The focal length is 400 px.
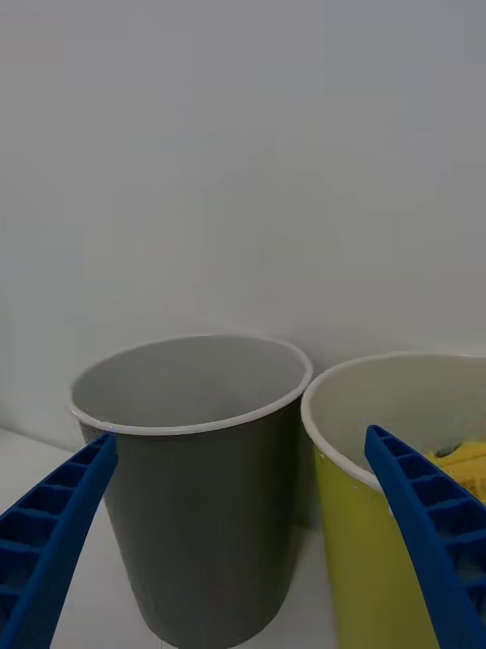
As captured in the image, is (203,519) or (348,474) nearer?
(348,474)

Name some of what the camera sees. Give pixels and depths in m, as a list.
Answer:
- gray bin (192, 486): 0.271 m
- bottle (468, 459): 0.218 m
- light green bin (349, 526): 0.224 m

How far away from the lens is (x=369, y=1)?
30.0cm

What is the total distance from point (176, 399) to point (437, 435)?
256 millimetres

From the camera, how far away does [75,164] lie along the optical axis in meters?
0.486

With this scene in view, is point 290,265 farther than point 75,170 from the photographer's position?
No

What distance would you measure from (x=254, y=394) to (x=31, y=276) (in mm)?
392

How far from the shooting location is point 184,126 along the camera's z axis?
0.404m

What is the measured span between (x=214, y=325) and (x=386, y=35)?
0.303 m

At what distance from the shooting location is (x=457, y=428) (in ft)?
1.096

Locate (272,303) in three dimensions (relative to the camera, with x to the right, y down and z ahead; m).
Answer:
(0.032, -0.022, 0.410)

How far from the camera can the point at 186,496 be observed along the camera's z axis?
0.903 ft

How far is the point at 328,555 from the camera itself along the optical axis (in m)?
0.273

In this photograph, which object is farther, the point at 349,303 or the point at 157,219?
the point at 157,219

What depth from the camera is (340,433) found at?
1.041ft

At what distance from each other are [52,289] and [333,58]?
46.1 cm

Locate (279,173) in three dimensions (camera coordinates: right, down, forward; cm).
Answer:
(3.6, -14.1, 37.0)

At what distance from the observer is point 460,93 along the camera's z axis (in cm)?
28.9
